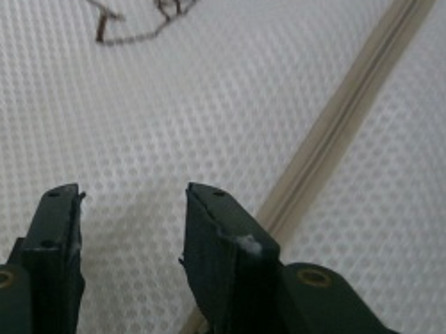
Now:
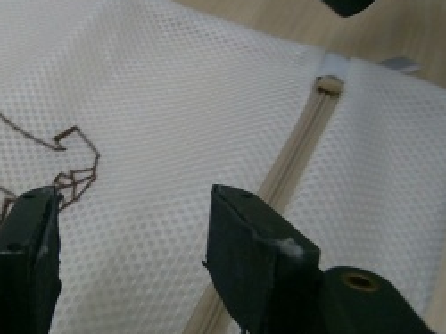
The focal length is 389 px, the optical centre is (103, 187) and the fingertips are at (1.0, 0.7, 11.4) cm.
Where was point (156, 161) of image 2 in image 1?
out of view
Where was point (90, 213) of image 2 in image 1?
[196, 29]
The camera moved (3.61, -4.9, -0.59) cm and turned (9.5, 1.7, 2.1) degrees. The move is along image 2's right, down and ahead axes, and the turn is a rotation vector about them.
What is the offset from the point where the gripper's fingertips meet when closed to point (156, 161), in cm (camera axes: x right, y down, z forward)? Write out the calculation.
Same point in image 1: out of view, so can't triangulate
Estimated depth ≈ 18.4 cm
Right of the camera = (x − centre x) × depth / focal length = (156 − 103) × 18.4 / 389 = 2.5 cm
Down from the camera = (y − centre y) × depth / focal length = (161 − 187) × 18.4 / 389 = -1.2 cm
From the fingertips = (right, down, depth) − fingertips = (2.5, -1.2, 18.4) − (1.0, 0.7, 11.4) = (1.5, -1.9, 7.0) cm
If I closed now, would that point be between the fingertips? no
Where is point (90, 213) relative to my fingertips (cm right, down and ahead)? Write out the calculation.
Same point in image 1: (196, 29)
Lens distortion: small
With the camera's turn undone = (196, 29) rotated by (-9.5, -1.7, -2.1) degrees = (175, 98)
Parallax in y = 98 − 213 = -115 px
Pixels from centre = 98 − 187 = -89 px
Depth = (focal length × move down − pixels from centre × move ahead) / parallax = (389 × (-4.9) − (-89) × (-0.59)) / (-115) = (-1906.1 − 52.51) / (-115) = -1958.61 / (-115) = 17.0 cm
Right of the camera = (x − centre x) × depth / focal length = (90 − 103) × 17.0 / 389 = -0.6 cm
Down from the camera = (y − centre y) × depth / focal length = (213 − 187) × 17.0 / 389 = 1.1 cm
From the fingertips = (right, down, depth) − fingertips = (-0.6, 1.1, 17.0) − (1.0, 0.7, 11.4) = (-1.6, 0.4, 5.6) cm
If I closed now, would that point be between the fingertips? no
